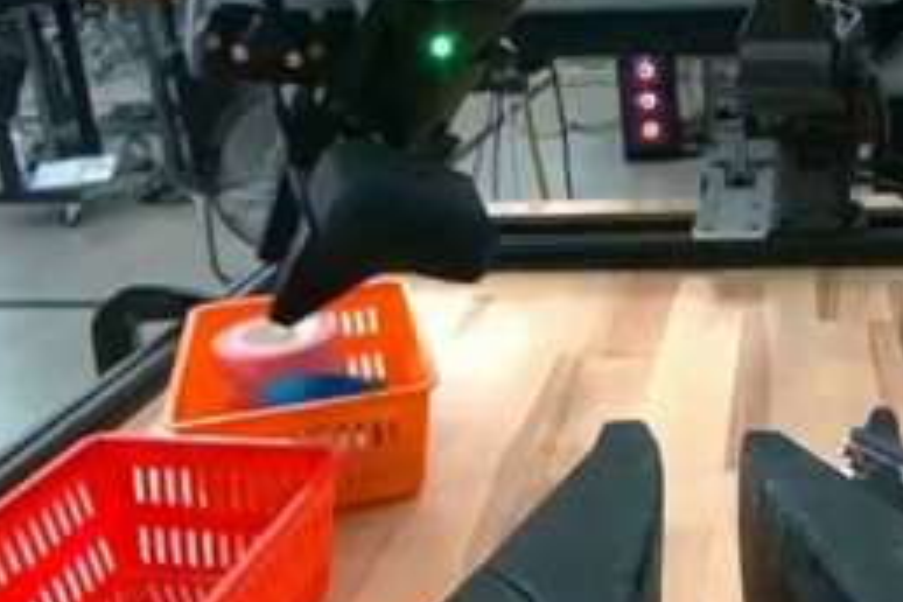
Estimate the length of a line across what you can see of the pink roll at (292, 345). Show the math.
Actual span ≈ 5.8 cm
Edges: (225, 368), (335, 331)
Apparent span = √((335 − 225)² + (368 − 331)²) = 116 px
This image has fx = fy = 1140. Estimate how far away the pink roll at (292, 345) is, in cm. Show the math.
Distance = focal length × actual span ÷ apparent span = 1140 × 5.8 ÷ 116 = 57.0 cm
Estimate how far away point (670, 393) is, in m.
0.65
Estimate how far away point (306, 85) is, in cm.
40.5
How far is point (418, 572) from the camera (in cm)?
49.2
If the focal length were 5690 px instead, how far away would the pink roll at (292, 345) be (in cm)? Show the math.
Distance = focal length × actual span ÷ apparent span = 5690 × 5.8 ÷ 116 = 284.5 cm
